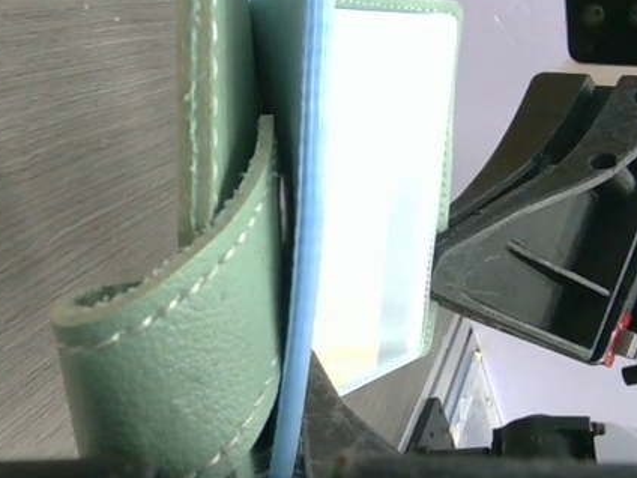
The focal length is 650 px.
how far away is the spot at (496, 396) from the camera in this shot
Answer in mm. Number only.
861
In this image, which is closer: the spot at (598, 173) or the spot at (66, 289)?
spot at (598, 173)
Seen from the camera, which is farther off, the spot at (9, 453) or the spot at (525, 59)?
spot at (525, 59)
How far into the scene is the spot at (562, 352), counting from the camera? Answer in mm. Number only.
220
